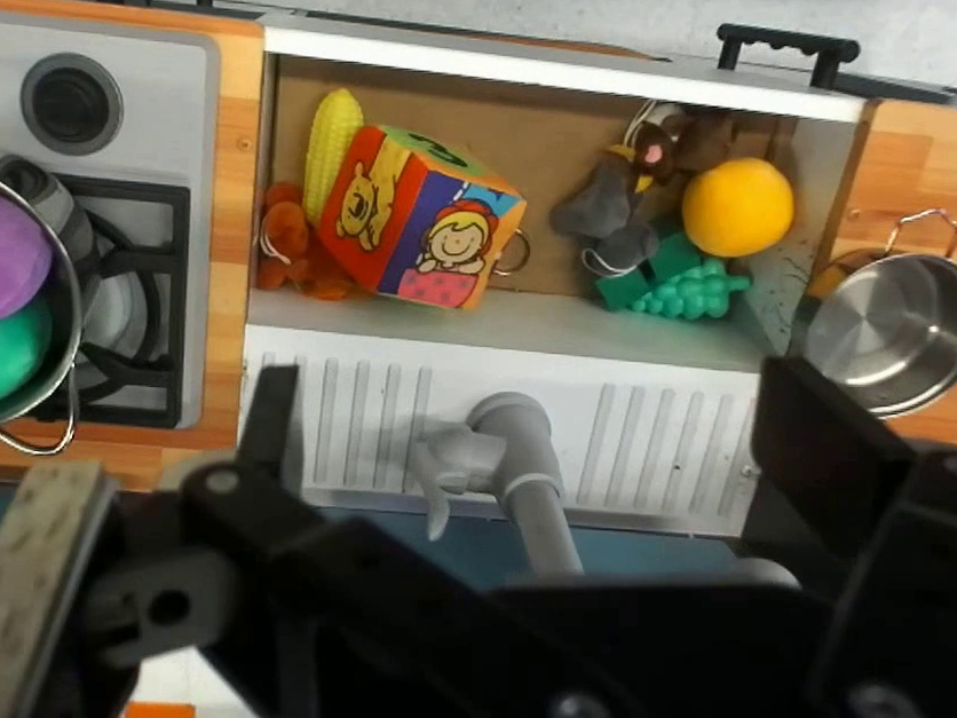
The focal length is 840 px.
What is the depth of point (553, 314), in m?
0.55
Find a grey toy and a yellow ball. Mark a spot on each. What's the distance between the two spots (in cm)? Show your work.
Grey toy: pixel (593, 205), depth ≈ 53.0 cm
Yellow ball: pixel (736, 205), depth ≈ 49.7 cm
Gap in the image plane ≈ 7.7 cm
Depth gap = 53.0 − 49.7 = 3.3 cm
Total distance = √(gap in the image plane² + depth gap²) = √(7.7² + 3.3²) = 8.4 cm
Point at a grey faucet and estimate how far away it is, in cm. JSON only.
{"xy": [513, 416], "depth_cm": 50.2}
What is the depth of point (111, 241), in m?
0.44
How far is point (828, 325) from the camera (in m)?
0.48
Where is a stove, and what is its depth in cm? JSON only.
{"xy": [159, 121], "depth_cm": 42.4}
